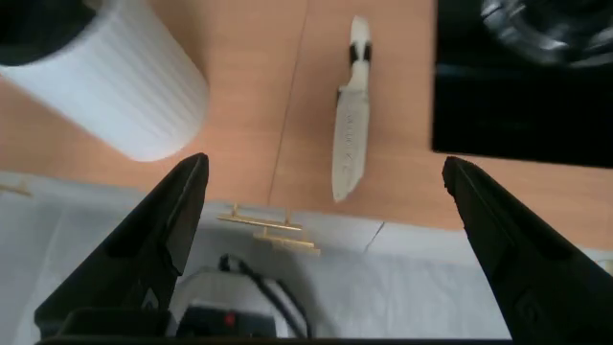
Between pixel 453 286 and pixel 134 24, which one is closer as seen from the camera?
pixel 134 24

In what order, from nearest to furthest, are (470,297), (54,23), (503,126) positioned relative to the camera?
(54,23) < (503,126) < (470,297)

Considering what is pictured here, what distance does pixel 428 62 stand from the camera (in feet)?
1.386

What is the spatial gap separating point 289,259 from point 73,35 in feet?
3.226

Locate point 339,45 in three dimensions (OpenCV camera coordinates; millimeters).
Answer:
(50, -183, 448)

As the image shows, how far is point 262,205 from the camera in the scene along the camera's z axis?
1.273 feet

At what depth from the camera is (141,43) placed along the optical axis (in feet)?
0.999

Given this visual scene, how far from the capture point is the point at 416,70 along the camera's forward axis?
421 millimetres

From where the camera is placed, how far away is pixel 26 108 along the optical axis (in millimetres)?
484

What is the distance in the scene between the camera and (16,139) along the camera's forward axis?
0.467 meters

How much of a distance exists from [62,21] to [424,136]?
1.278 feet

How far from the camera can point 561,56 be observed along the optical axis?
1.327 feet

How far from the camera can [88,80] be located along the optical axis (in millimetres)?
277

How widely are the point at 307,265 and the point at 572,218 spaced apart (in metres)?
0.868

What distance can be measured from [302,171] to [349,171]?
0.059 meters

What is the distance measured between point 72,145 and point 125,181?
113 mm

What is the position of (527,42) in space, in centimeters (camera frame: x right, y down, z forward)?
(30.0, -17.5, 41.4)

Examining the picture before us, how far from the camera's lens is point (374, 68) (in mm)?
428

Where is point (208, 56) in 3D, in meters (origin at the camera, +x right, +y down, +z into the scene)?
(-0.146, -0.176, 0.471)

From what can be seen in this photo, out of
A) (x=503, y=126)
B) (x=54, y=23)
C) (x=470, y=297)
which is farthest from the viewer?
(x=470, y=297)

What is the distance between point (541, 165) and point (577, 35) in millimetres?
191

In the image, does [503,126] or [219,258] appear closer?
[503,126]

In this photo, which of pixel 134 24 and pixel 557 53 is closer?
pixel 134 24
